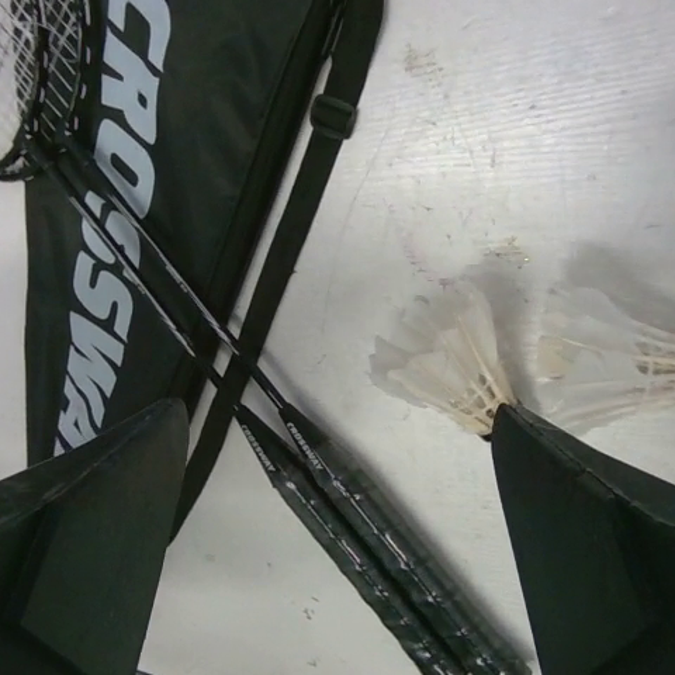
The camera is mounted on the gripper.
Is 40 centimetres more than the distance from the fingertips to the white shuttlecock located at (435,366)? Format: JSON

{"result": true}

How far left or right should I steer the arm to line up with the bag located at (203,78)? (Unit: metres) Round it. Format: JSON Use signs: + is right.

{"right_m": -0.07}

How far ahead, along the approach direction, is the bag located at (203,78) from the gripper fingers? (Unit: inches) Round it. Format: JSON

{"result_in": 9}

